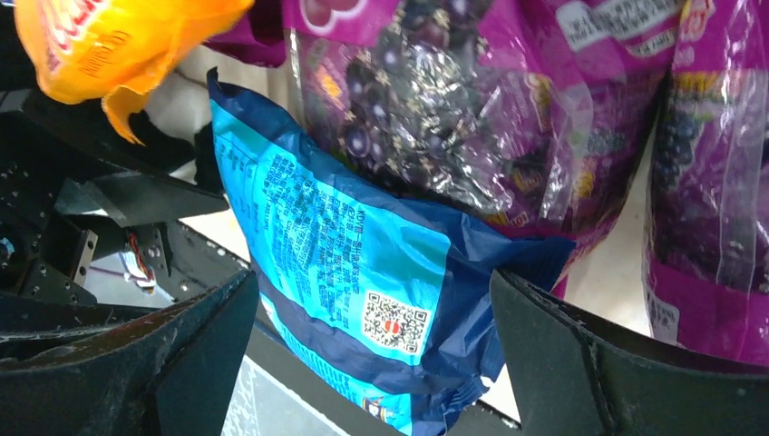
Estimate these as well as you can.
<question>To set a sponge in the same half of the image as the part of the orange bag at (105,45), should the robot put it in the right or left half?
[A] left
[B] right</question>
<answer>[A]</answer>
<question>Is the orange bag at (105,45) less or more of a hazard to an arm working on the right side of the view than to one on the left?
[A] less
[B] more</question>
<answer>[A]</answer>
